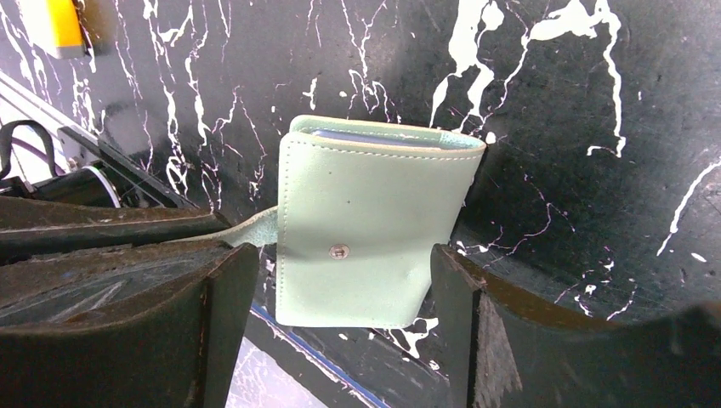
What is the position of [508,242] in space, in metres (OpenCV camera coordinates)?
(0.064, 0.015, 0.159)

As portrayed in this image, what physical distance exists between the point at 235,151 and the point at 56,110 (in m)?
0.290

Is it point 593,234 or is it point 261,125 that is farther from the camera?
point 261,125

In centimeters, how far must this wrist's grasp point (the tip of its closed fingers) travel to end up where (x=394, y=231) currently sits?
2.3

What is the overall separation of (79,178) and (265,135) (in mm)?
240

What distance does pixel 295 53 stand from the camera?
18.1 cm

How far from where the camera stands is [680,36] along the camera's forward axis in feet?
0.340

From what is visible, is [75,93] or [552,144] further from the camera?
[75,93]

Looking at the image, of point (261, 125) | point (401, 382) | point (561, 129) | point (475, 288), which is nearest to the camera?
point (475, 288)

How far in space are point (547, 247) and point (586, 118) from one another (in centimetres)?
5.4

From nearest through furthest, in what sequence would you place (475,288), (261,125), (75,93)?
1. (475,288)
2. (261,125)
3. (75,93)

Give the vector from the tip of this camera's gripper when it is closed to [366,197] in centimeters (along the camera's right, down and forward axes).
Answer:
(1.0, -2.1, -0.8)

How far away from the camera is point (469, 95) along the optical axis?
0.143 metres

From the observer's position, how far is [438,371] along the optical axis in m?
0.220

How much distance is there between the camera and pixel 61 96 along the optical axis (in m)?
0.365

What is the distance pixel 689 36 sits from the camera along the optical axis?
0.103 metres

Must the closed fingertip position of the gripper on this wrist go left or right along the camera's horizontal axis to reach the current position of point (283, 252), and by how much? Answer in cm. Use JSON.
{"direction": "left", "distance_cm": 2.5}

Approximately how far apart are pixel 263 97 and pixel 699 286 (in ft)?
0.685

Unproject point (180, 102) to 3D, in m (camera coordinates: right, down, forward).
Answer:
(-0.125, -0.073, 0.253)

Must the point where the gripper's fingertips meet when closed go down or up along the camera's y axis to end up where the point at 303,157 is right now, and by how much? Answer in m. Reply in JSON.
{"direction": "up", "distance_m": 0.035}

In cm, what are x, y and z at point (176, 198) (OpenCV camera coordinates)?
(-16.1, -0.8, 32.0)

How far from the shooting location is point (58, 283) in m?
0.100

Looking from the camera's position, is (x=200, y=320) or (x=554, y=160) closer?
(x=200, y=320)

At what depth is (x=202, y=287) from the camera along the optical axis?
9.8 cm

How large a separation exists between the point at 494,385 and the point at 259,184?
19.4cm

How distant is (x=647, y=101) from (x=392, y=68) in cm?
9.1

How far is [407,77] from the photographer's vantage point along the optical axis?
6.07 inches
